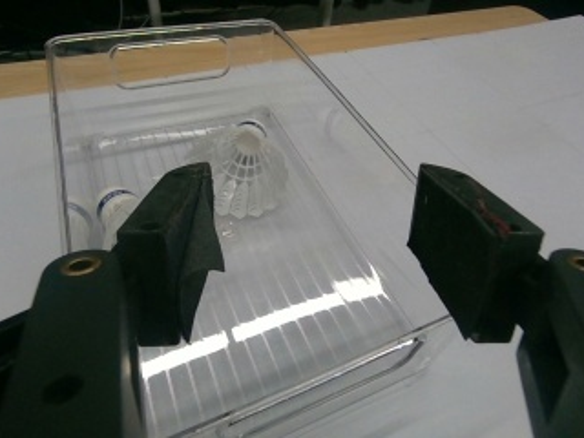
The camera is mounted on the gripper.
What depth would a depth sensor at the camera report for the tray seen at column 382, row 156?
21.2 centimetres
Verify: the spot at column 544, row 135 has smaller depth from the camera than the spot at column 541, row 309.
No
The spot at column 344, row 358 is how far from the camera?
21.1 centimetres
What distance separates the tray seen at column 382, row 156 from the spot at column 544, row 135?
25.2 centimetres
